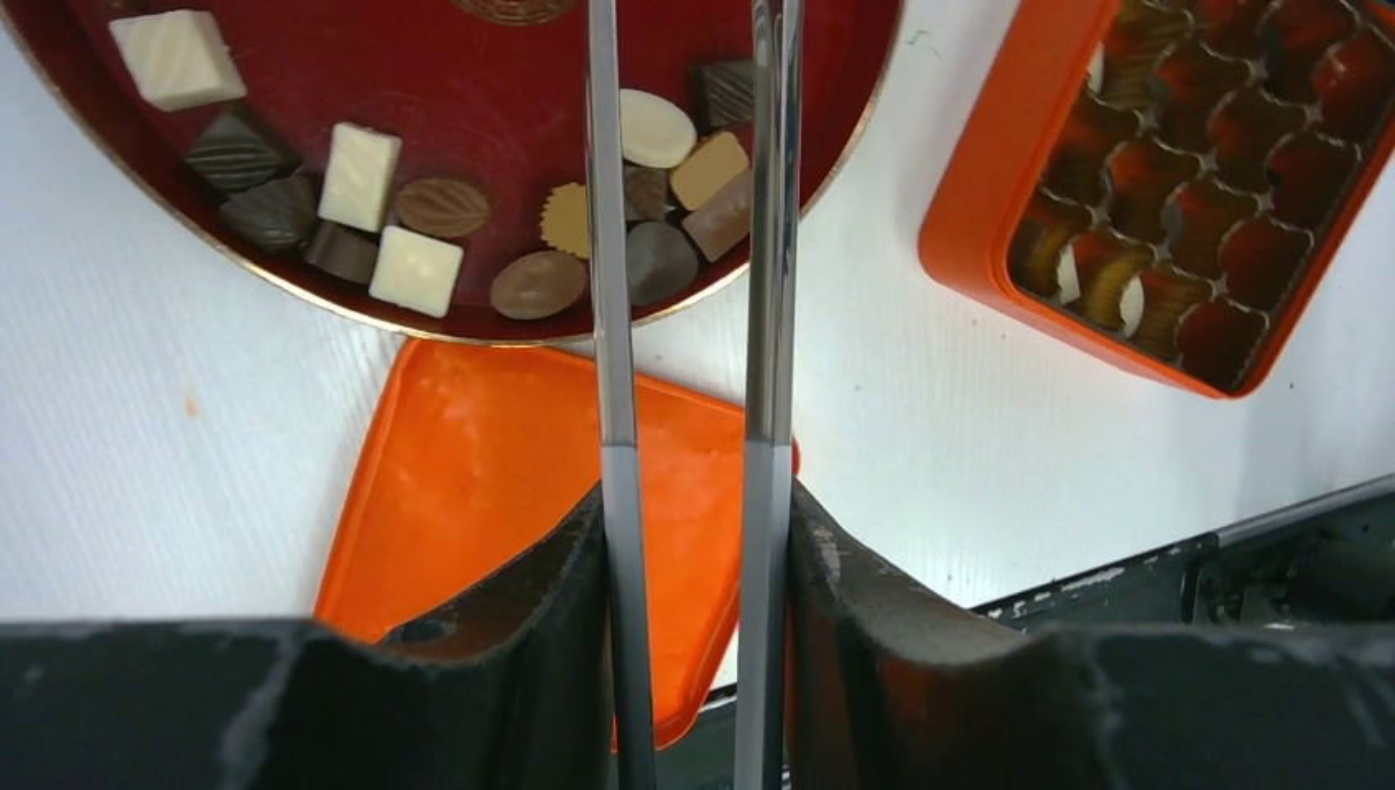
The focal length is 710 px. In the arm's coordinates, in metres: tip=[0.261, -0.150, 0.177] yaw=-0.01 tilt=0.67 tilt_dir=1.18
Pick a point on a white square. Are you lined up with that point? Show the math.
White square: pixel (418, 262)
Spot straight below the gripper: (593, 342)
Error right in the picture ≈ -0.064 m
Error up in the picture ≈ 0.036 m
Picture right, in the arm's axes = (cos(yaw), sin(yaw)) = (cos(-0.01), sin(-0.01)) = (1.000, -0.010)
Picture up, in the arm's axes = (-sin(yaw), cos(yaw)) = (0.010, 1.000)
Move = error right × picture right + error up × picture up = -0.064 × (1.000, -0.010) + 0.036 × (0.010, 1.000) = (-0.064, 0.037) m
Target = tip + move = (0.261, -0.150) + (-0.064, 0.037) = (0.197, -0.113) m
Distance to move = √((-0.064)² + 0.037²) = 0.074 m
Lined up (within 0.02 m)? 0.074 ≥ 0.02, so no
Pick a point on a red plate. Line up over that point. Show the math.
Red plate: pixel (468, 83)
Spot straight below the gripper: (593, 342)
Error right in the picture ≈ -0.042 m
Error up in the picture ≈ 0.101 m
Picture right, in the arm's axes = (cos(yaw), sin(yaw)) = (cos(-0.01), sin(-0.01)) = (1.000, -0.010)
Picture up, in the arm's axes = (-sin(yaw), cos(yaw)) = (0.010, 1.000)
Move = error right × picture right + error up × picture up = -0.042 × (1.000, -0.010) + 0.101 × (0.010, 1.000) = (-0.041, 0.101) m
Target = tip + move = (0.261, -0.150) + (-0.041, 0.101) = (0.220, -0.049) m
Distance to move = √((-0.041)² + 0.101²) = 0.109 m
Lined up before moving (within 0.02 m)? 0.109 ≥ 0.02, so no
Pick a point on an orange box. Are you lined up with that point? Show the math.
Orange box: pixel (1106, 94)
Spot straight below the gripper: (593, 342)
Error right in the picture ≈ 0.227 m
Error up in the picture ≈ 0.102 m
Picture right, in the arm's axes = (cos(yaw), sin(yaw)) = (cos(-0.01), sin(-0.01)) = (1.000, -0.010)
Picture up, in the arm's axes = (-sin(yaw), cos(yaw)) = (0.010, 1.000)
Move = error right × picture right + error up × picture up = 0.227 × (1.000, -0.010) + 0.102 × (0.010, 1.000) = (0.228, 0.100) m
Target = tip + move = (0.261, -0.150) + (0.228, 0.100) = (0.489, -0.050) m
Distance to move = √(0.228² + 0.100²) = 0.249 m
Lined up (within 0.02 m)? 0.249 ≥ 0.02, so no
